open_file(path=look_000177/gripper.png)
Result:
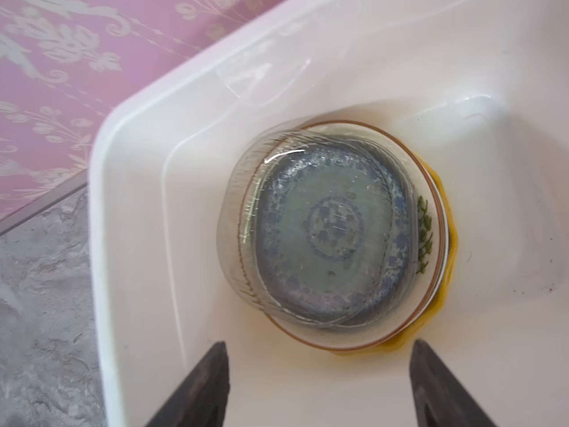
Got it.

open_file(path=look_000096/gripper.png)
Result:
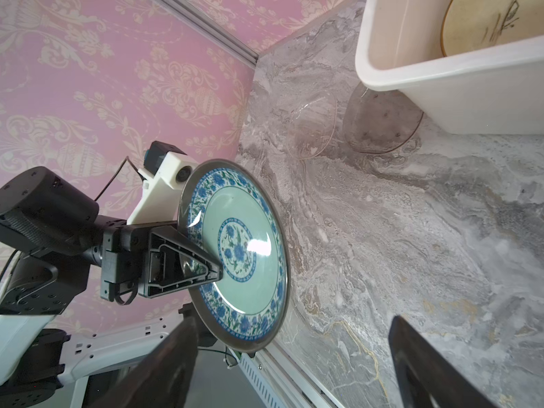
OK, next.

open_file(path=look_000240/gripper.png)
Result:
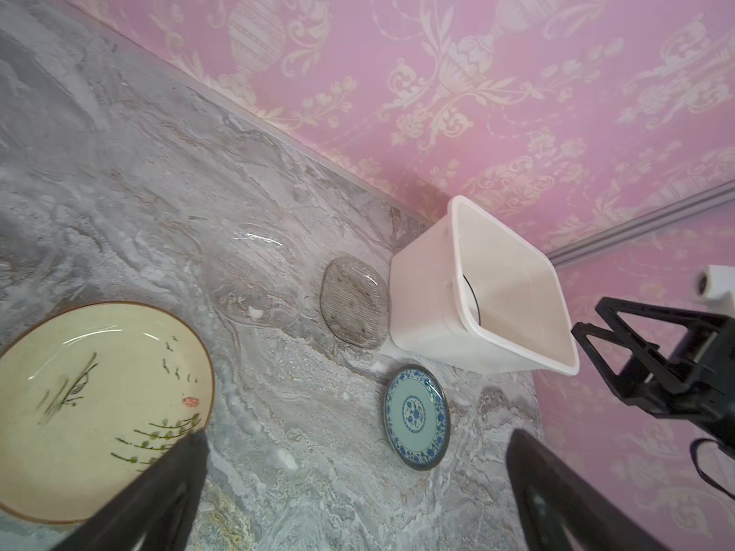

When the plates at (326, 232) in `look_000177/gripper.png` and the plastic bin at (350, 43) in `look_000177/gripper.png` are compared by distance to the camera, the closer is the plastic bin.
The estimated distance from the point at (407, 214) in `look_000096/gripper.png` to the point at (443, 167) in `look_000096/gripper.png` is 77 mm.
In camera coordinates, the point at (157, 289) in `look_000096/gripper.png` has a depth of 241 mm.
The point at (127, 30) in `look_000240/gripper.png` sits 454 mm from the camera.
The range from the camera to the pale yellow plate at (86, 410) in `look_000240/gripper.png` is 292 mm.
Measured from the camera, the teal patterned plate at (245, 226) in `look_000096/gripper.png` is 195 mm away.
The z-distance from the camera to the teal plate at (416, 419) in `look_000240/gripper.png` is 535 mm.
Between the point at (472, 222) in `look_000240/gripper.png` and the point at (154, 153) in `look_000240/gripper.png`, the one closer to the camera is the point at (154, 153) in `look_000240/gripper.png`.
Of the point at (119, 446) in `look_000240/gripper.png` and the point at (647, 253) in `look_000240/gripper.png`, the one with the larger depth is the point at (647, 253) in `look_000240/gripper.png`.
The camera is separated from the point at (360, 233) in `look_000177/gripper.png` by 259 mm.
